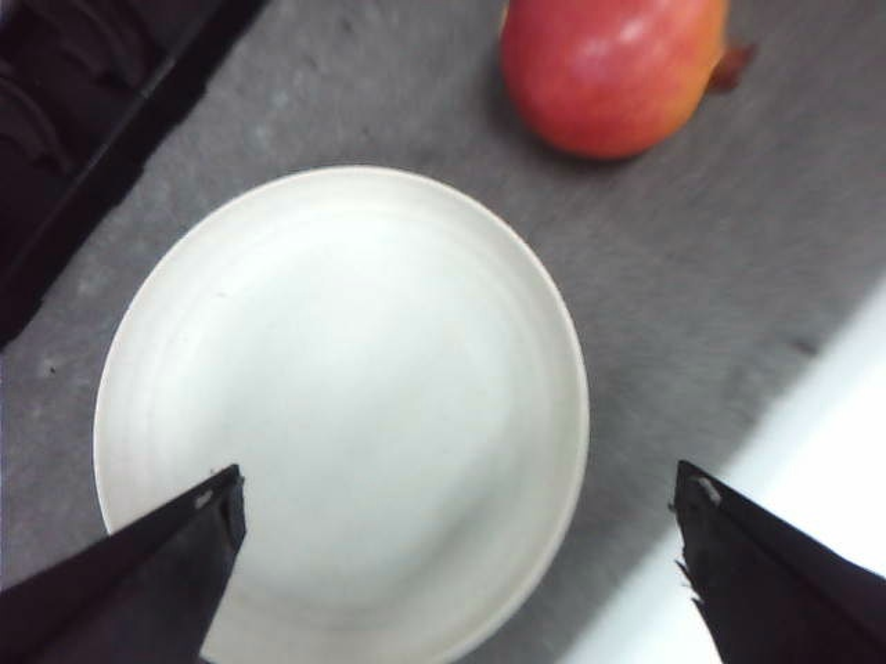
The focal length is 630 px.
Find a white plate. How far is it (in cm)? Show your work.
Pixel: (352, 338)
Endpoints: (96, 415), (587, 415)
Apparent span = 587 − 96 = 491 px
Physical span ≈ 20.4 cm
Depth = focal length × physical span / apparent span = 630 × 20.4 / 491 = 26.2 cm
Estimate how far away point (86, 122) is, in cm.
30.0
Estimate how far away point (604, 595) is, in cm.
24.2
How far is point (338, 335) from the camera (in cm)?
27.4
